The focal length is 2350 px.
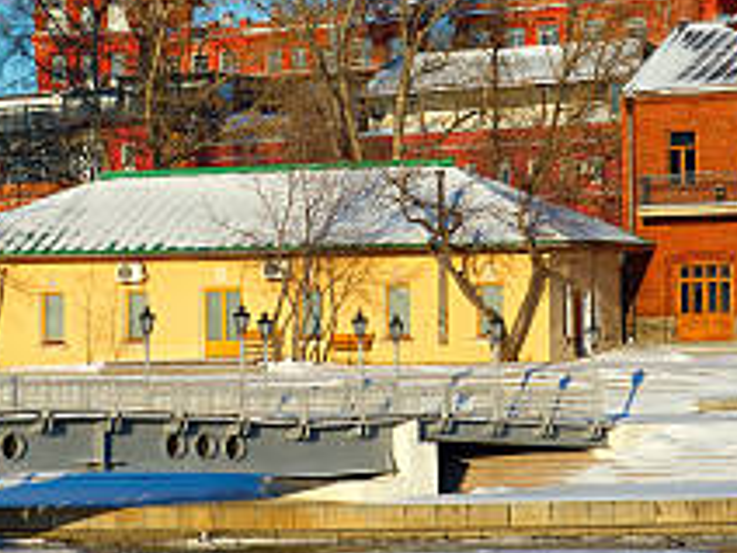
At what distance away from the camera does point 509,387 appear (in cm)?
4987

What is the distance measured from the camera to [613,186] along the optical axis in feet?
260

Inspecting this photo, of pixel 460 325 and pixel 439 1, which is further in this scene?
pixel 439 1

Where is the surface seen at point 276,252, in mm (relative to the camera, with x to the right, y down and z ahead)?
(-2349, -620, 59836)

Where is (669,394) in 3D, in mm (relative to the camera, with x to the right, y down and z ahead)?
(6401, 2511, 50733)

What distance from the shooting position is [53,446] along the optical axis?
40948 mm

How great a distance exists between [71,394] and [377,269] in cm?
1802

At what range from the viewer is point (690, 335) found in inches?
2638

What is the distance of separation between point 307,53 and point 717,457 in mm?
35668

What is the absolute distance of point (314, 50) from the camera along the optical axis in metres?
74.7

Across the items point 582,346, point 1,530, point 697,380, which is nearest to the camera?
point 1,530

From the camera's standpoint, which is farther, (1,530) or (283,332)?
(283,332)

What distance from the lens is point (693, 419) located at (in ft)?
155

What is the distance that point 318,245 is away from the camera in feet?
196

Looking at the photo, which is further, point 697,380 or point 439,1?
point 439,1

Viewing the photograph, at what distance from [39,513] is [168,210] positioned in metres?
22.6

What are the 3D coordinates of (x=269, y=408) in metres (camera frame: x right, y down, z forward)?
(-1.79, 2.38, 42.48)

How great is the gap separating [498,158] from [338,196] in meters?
12.9

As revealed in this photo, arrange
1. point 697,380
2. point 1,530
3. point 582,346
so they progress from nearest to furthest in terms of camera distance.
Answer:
point 1,530, point 697,380, point 582,346

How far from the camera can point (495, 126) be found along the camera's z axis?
74471 mm

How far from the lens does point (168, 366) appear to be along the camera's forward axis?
58773 mm

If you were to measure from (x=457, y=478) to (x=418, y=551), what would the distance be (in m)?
5.28

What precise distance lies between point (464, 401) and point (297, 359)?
13.2m
